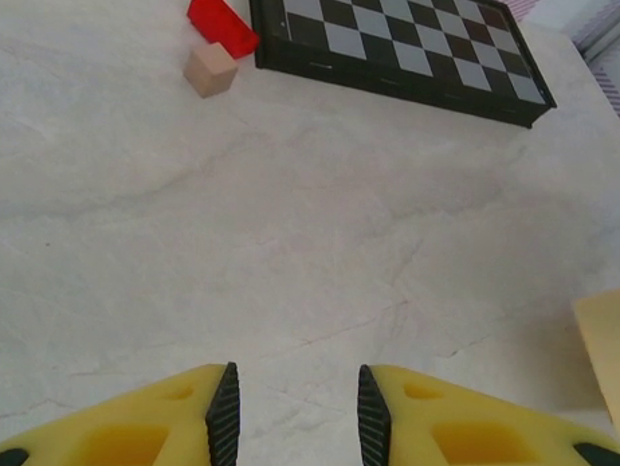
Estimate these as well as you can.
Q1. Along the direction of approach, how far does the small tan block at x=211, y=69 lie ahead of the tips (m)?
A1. 0.362 m.

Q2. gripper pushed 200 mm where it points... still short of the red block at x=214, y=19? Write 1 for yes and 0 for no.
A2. 1

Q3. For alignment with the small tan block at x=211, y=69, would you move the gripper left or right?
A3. Left.

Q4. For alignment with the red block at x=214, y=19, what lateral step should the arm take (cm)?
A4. 7.2 cm left.

